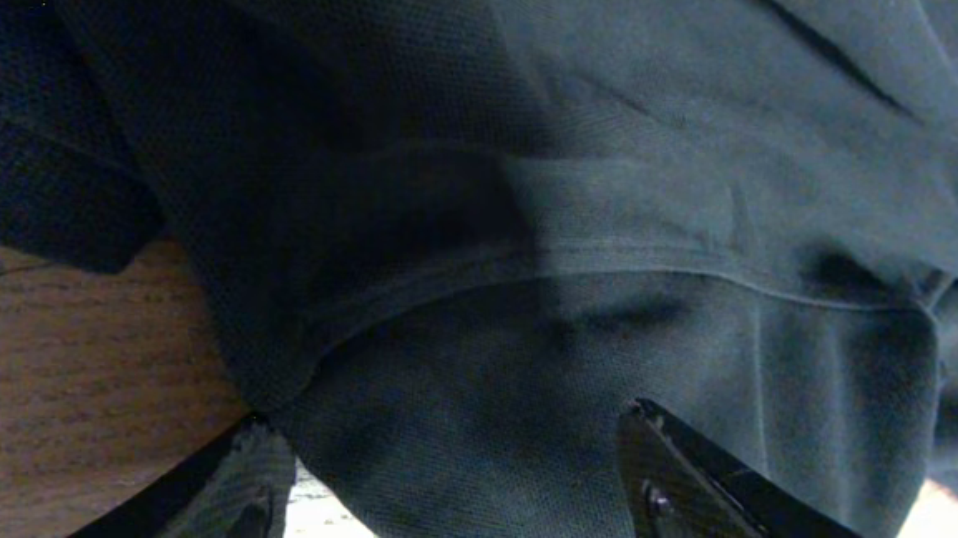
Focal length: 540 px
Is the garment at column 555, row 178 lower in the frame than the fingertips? No.
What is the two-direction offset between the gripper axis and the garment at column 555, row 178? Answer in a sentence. Aligning the claw with the garment at column 555, row 178 in the gripper frame takes 0.9 in to the right and 1.3 in up.
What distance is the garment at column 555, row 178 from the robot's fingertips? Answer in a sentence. The garment at column 555, row 178 is located 2.2 in from the end effector's fingertips.
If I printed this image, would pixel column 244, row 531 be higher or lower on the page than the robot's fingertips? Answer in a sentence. In the image, pixel column 244, row 531 appears lower than the robot's fingertips.
